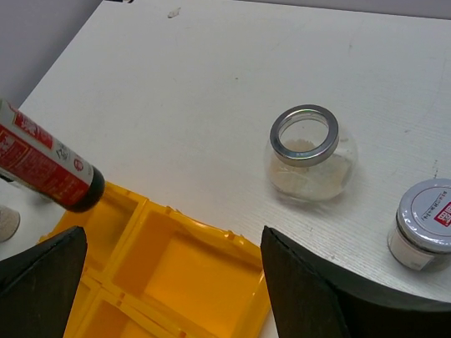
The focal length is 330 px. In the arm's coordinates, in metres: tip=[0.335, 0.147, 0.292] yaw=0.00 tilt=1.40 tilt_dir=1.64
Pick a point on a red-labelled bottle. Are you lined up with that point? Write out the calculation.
Red-labelled bottle: pixel (28, 159)
Spot straight below the gripper: (276, 318)
Error right in the picture ≈ -0.194 m
Error up in the picture ≈ 0.133 m
Picture right, in the arm's axes = (cos(yaw), sin(yaw)) = (cos(0.00), sin(0.00)) = (1.000, 0.000)
Picture up, in the arm's axes = (-sin(yaw), cos(yaw)) = (0.000, 1.000)
Move = error right × picture right + error up × picture up = -0.194 × (1.000, 0.000) + 0.133 × (0.000, 1.000) = (-0.194, 0.133) m
Target = tip + move = (0.335, 0.147) + (-0.194, 0.133) = (0.141, 0.280) m
Length of the move = √((-0.194)² + 0.133²) = 0.235 m
Lined up (within 0.02 m)? 0.235 ≥ 0.02, so no
